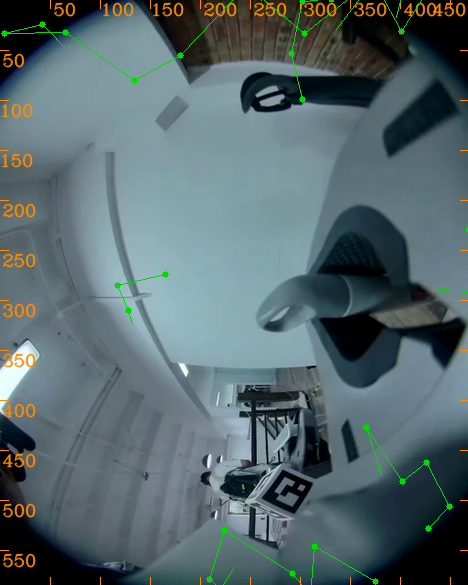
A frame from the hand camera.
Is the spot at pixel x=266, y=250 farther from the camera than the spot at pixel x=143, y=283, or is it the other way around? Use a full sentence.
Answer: Looking at the spot at pixel x=266, y=250 and the spot at pixel x=143, y=283, the one further back is the spot at pixel x=143, y=283.
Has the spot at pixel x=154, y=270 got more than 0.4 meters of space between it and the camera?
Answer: yes
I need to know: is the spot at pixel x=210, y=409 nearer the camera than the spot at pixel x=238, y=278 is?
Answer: no
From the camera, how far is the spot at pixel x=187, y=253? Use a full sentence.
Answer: From the viewpoint of this photo, the spot at pixel x=187, y=253 is 0.92 meters away.
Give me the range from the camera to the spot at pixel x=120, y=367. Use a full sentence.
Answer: The distance from the camera to the spot at pixel x=120, y=367 is 1.77 meters.
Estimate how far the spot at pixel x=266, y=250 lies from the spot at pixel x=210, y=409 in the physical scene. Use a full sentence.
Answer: The spot at pixel x=266, y=250 lies at a distance from the spot at pixel x=210, y=409 of about 4.72 meters.
